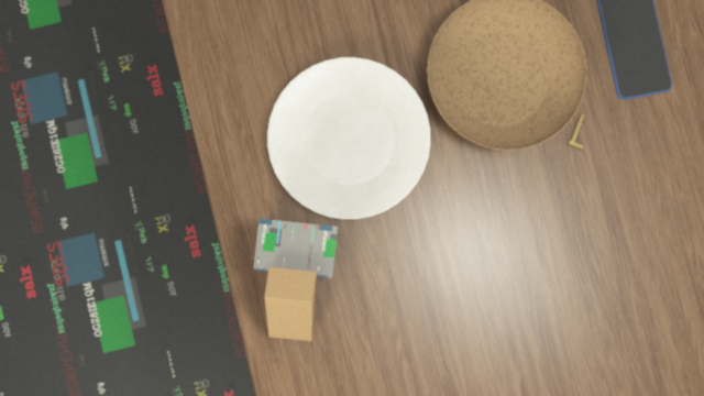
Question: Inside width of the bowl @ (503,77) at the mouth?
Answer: 196 millimeters

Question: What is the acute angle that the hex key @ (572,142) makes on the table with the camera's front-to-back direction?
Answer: 17 deg

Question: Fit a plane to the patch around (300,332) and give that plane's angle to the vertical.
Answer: 24 deg

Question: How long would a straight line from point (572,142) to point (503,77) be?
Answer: 122 millimeters

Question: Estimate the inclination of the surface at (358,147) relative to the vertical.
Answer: 90 deg

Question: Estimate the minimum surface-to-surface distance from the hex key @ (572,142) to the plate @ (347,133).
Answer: 180 millimeters

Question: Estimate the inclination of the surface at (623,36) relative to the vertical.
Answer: 90 deg

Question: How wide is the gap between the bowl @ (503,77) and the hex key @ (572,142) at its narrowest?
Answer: 34 millimeters

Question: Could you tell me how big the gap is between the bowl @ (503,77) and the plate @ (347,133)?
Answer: 21 millimeters

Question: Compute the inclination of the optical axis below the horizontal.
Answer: 86 deg

